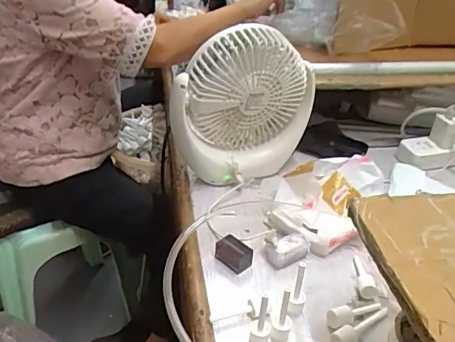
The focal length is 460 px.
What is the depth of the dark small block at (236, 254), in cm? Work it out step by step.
Opposite edges: (217, 241), (250, 266)
Physical size ~ 4.7 cm
Apparent size = sqrt((250 - 217)**2 + (266 - 241)**2) = 41 px
Distance = focal length * physical size / apparent size = 460 * 4.7 / 41 = 52.7 cm
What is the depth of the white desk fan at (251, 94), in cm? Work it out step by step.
Opposite edges: (246, 23), (246, 179)
Physical size ~ 21.3 cm
Apparent size = 179 - 23 = 156 px
Distance = focal length * physical size / apparent size = 460 * 21.3 / 156 = 62.8 cm
